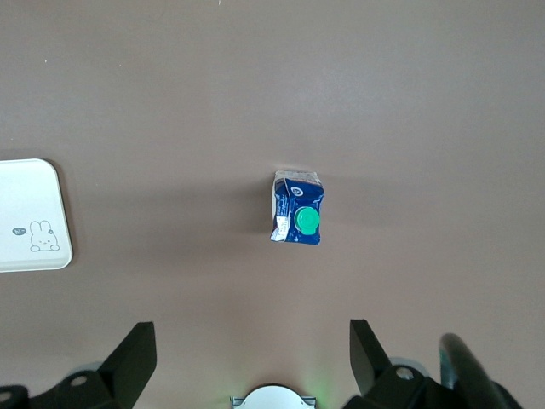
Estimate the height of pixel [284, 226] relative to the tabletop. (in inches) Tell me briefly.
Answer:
Relative to the tabletop, the height of pixel [284, 226] is 8 in.
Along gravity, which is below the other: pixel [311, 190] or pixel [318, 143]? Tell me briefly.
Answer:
Of pixel [311, 190] and pixel [318, 143], pixel [318, 143] is lower.
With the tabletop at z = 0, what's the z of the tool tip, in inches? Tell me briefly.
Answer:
To bring its tips level with the tabletop, the hand must descend 18 in.
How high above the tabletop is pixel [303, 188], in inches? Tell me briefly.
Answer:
Relative to the tabletop, the height of pixel [303, 188] is 7 in.
